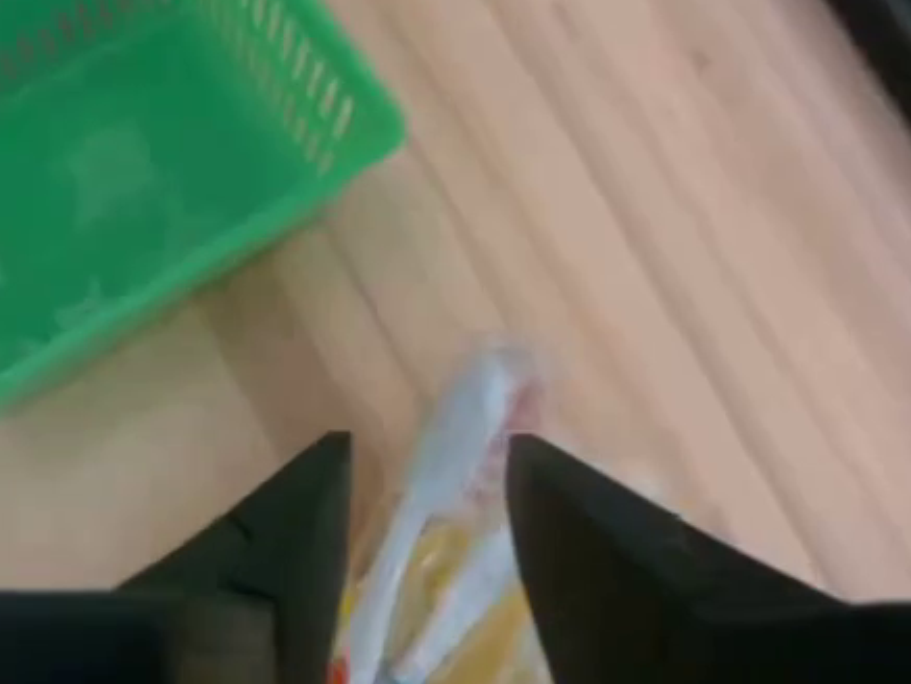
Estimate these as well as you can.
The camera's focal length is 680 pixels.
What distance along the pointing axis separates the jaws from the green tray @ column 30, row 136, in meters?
0.131 meters.
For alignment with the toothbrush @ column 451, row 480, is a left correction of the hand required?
No.
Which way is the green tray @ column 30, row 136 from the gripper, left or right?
Left.
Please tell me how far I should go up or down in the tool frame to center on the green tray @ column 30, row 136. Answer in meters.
Up: 0.042 meters.
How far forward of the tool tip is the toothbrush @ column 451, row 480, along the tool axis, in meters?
0.087 meters.
